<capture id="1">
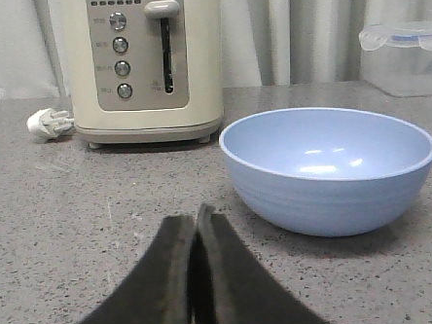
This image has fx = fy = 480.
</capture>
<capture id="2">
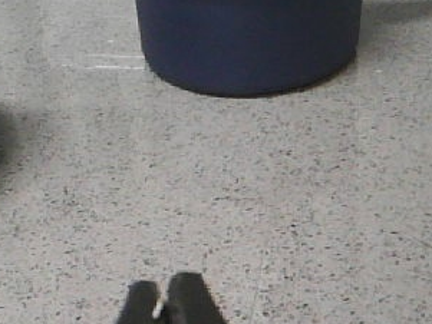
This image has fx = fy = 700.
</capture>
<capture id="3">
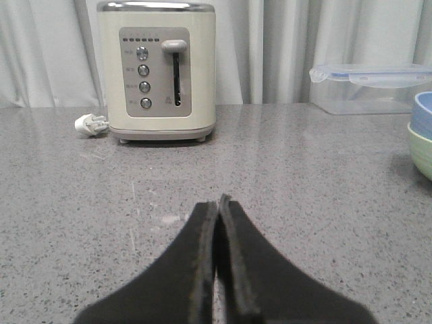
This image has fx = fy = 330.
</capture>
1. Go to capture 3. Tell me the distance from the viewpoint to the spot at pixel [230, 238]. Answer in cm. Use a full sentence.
Seen from the camera, the spot at pixel [230, 238] lies at a depth of 9.1 cm.
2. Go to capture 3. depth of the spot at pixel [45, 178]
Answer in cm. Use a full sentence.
From where the picture was taken, the spot at pixel [45, 178] is about 36.5 cm away.
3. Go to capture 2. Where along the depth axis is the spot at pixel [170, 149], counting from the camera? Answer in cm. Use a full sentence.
The spot at pixel [170, 149] is at a depth of 42.6 cm.
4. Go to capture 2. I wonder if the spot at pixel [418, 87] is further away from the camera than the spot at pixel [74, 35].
no
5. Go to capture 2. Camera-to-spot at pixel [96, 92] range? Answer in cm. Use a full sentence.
The spot at pixel [96, 92] is at a depth of 48.9 cm.
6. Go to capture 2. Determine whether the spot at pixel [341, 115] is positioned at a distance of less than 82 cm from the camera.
yes
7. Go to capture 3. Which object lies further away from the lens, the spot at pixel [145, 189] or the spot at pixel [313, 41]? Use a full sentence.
Between the spot at pixel [145, 189] and the spot at pixel [313, 41], the object deeper in the scene is the spot at pixel [313, 41].
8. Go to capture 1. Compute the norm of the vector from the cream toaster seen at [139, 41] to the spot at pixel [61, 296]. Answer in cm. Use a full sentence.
The distance separating the cream toaster seen at [139, 41] and the spot at pixel [61, 296] is roughly 23.1 cm.
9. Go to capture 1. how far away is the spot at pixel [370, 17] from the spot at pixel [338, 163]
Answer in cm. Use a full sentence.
Between the spot at pixel [338, 163] and the spot at pixel [370, 17], the distance is 40.7 cm.
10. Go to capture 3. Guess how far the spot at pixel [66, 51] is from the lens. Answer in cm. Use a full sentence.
The spot at pixel [66, 51] appears at a camera distance of 63.6 cm.
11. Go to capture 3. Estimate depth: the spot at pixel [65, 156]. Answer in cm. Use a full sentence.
Along the camera's viewing axis, the spot at pixel [65, 156] is 42.4 cm out.
